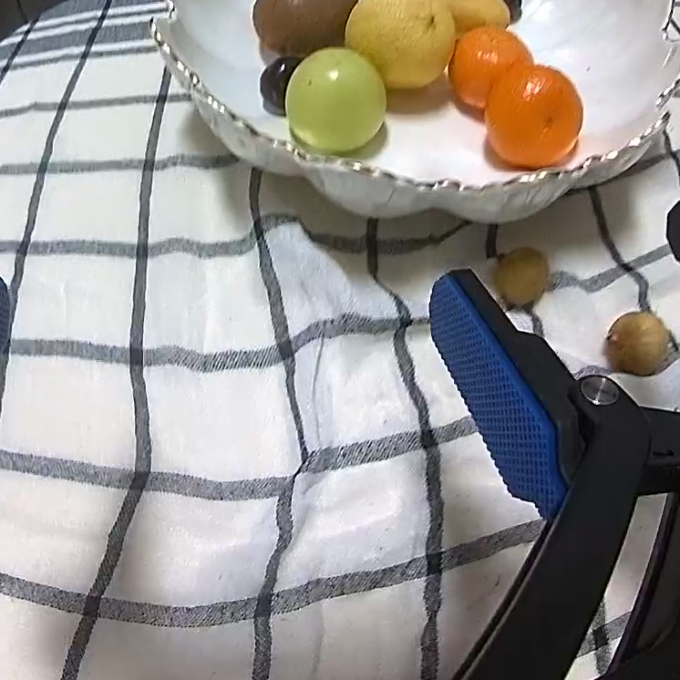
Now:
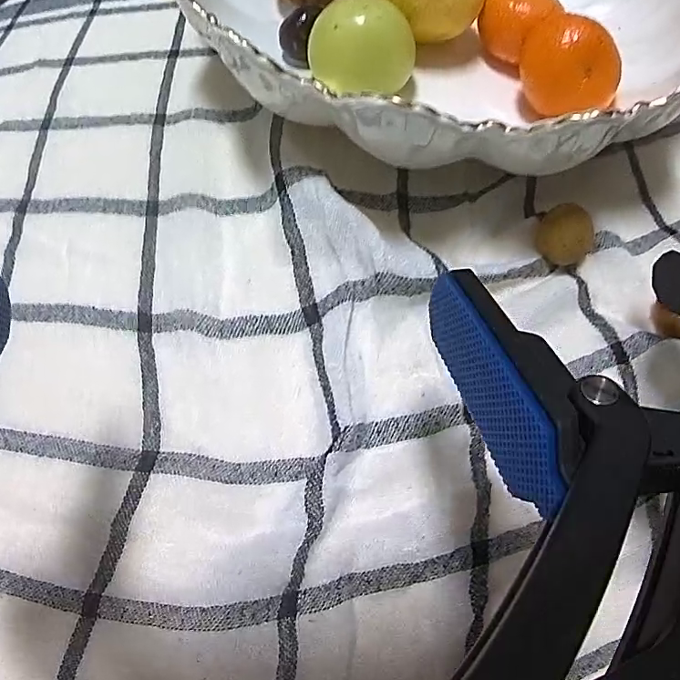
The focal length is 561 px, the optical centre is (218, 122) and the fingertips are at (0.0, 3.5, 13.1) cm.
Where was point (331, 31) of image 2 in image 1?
[305, 87]
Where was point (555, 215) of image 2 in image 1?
[513, 257]
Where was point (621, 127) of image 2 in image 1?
[576, 179]
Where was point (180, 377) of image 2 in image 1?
[169, 406]
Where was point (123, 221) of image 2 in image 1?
[116, 262]
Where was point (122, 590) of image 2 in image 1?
[119, 592]
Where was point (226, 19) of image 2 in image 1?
[208, 76]
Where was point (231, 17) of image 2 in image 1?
[213, 70]
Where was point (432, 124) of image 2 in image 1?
[391, 186]
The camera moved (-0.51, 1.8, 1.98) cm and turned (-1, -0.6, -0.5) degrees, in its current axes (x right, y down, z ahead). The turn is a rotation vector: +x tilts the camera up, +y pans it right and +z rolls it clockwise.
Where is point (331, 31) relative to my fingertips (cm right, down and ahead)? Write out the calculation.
In image 1: (305, 87)
Lens distortion: small
With the camera's turn undone = (305, 87) rotated by (1, 0.6, 0.5) degrees = (311, 78)
Shift in y = 78 - 31 = 47 px
Pixels from centre = 78 - 122 = -44 px
Depth = (focal length × move down - pixels from centre × move ahead) / shift = (561 × 1.8 - (-44) × 1.98) / 47 = (1009.8 - (-87.12)) / 47 = 1096.92 / 47 = 23.3 cm
Right of the camera = (x - centre x) × depth / focal length = (331 - 218) × 23.3 / 561 = 4.7 cm
Down from the camera = (y - centre y) × depth / focal length = (31 - 122) × 23.3 / 561 = -3.8 cm
From the fingertips = (right, down, depth) - fingertips = (4.7, -3.8, 23.3) - (0.0, 3.5, 13.1) = (4.7, -7.3, 10.2) cm
Between the fingers? no
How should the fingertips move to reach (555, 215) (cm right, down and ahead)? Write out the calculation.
In image 1: (513, 257)
Lens distortion: too large to triangulate
Depth by eye ≈ 17.8 cm
Right of the camera ≈ 12.4 cm
Down from the camera ≈ 3.4 cm
From the fingertips = (right, down, depth) - fingertips = (12.4, 3.4, 17.8) - (0.0, 3.5, 13.1) = (12.4, -0.1, 4.7) cm
Between the fingers? no
